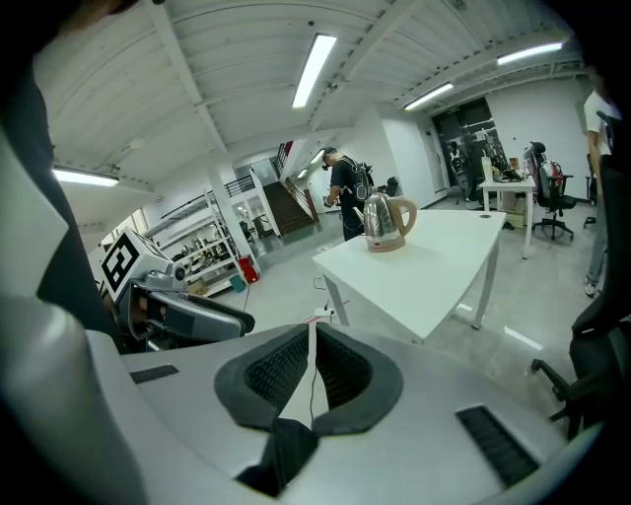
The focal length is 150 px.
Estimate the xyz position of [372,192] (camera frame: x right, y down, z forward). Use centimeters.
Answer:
(67.3, -66.3, 159.9)

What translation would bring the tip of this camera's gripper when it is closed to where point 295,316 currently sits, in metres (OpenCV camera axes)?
(-0.195, 0.662, 1.423)

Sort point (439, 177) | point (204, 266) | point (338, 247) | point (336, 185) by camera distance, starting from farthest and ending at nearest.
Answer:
point (439, 177) → point (204, 266) → point (336, 185) → point (338, 247)

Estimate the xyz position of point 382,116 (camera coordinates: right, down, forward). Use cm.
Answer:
(156.4, -306.3, 257.1)

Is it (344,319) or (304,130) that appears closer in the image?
(344,319)

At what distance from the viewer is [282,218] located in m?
5.68

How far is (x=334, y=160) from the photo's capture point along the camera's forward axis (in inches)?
61.48

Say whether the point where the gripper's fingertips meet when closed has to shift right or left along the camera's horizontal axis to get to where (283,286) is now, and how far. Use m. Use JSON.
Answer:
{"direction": "left", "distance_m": 0.466}

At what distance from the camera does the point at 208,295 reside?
258.3cm

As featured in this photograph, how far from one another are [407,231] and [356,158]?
424.9 cm

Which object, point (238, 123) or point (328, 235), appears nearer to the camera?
point (238, 123)

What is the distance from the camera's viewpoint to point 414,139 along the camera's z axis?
294.6cm

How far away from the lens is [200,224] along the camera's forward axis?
8.761 feet

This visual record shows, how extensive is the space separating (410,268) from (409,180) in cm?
374.8

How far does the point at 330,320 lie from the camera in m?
1.29

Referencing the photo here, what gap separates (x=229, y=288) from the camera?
114.28 inches

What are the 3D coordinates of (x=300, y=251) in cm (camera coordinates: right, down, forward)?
(-33.8, 2.4, 364.0)

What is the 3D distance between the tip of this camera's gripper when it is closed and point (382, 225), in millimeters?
514

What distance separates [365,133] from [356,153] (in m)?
0.63

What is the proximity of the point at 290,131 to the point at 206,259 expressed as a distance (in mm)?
3489

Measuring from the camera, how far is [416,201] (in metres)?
3.20

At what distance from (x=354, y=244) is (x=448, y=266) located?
44.9 centimetres

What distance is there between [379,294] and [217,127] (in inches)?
129.70

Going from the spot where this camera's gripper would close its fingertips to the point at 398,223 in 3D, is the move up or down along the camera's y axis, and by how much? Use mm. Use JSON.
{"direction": "up", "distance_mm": 153}

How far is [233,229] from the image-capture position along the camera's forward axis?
2987mm

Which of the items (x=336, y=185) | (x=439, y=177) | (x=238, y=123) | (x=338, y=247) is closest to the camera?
(x=338, y=247)

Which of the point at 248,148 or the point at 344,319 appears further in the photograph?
the point at 248,148
